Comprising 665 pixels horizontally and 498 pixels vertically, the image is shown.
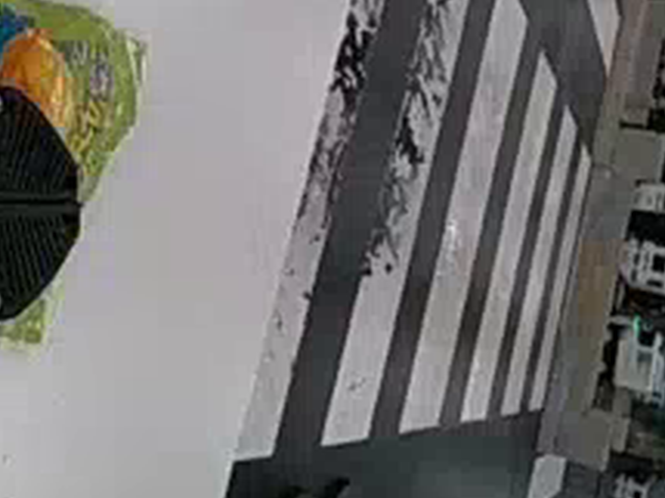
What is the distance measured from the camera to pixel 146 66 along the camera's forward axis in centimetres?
38.6

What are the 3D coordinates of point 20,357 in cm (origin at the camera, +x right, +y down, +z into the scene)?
(-16.7, 5.8, 35.1)

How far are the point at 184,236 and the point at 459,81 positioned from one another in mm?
2689

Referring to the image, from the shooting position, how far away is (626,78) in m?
6.156

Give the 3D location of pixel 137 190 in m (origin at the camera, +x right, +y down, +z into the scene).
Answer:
(-0.120, -0.036, 0.402)

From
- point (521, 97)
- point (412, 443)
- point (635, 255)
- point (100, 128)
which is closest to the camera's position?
point (100, 128)

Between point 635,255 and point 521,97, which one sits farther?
point 635,255

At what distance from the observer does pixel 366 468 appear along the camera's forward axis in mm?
2824

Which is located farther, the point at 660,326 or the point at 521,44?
the point at 660,326

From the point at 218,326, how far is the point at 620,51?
257.05 inches

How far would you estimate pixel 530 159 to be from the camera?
4239 mm

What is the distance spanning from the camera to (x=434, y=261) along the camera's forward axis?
10.143ft

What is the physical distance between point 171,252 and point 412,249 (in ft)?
8.015

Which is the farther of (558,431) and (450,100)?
(558,431)

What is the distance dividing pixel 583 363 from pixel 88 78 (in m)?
7.021

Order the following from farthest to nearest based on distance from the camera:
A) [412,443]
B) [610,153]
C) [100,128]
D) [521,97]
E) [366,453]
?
[610,153]
[521,97]
[412,443]
[366,453]
[100,128]

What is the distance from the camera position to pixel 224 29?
1.447 feet

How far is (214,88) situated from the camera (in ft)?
1.457

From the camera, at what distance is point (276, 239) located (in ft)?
1.791

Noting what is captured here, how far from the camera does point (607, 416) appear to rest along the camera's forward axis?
769.3 cm

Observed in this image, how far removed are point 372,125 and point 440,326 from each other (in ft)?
4.342

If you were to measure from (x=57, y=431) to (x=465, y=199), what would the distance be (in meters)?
3.056

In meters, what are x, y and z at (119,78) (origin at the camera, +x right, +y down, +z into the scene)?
(-0.111, -0.088, 0.335)
